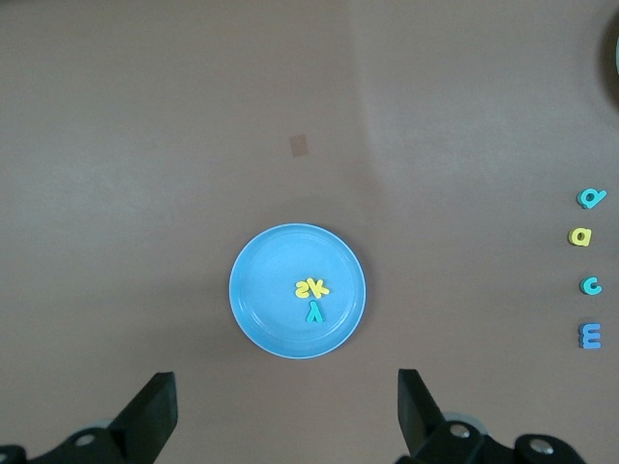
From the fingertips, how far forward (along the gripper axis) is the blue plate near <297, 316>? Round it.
39cm
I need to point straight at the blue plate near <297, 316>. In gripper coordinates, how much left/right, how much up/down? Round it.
left 1cm and down 9cm
